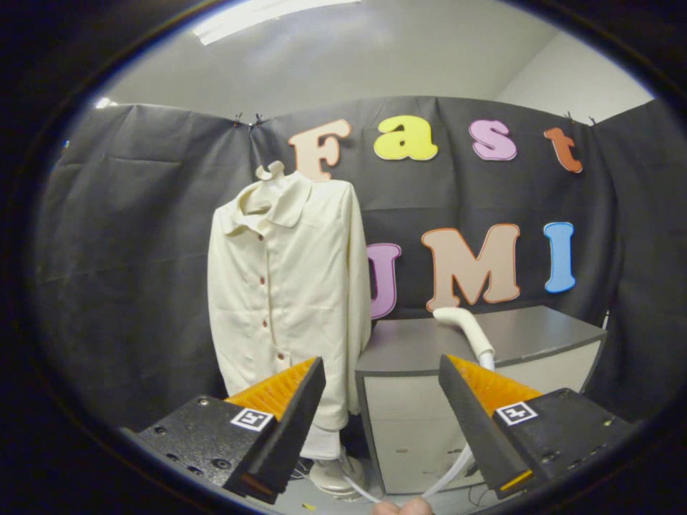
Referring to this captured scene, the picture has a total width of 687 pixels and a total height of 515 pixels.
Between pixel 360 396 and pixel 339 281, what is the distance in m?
0.26

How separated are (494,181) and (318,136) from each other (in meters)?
0.71

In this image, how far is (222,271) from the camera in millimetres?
524

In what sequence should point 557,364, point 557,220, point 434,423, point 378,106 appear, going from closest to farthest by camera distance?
point 557,364 → point 434,423 → point 557,220 → point 378,106

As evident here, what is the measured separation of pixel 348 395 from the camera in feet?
1.38

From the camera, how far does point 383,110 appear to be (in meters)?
0.79

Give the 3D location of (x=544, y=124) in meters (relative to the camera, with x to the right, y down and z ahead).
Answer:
(0.888, -0.763, 0.605)

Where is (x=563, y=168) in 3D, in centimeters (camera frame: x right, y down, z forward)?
(91.0, -47.2, 59.4)

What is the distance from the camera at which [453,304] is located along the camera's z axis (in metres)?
0.72

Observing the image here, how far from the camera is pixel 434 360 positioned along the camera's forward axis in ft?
1.16

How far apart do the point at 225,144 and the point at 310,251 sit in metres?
0.80

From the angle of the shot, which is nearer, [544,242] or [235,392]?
[235,392]

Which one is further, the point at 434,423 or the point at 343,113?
the point at 343,113

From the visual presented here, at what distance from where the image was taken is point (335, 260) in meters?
0.44

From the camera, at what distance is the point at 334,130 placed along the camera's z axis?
0.81 meters

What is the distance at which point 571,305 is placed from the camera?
23.28 inches

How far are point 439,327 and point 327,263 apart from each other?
33.4 centimetres

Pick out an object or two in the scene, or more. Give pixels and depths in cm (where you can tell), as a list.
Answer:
- stand [335,476]
- grey cabinet [550,336]: 30.1 cm
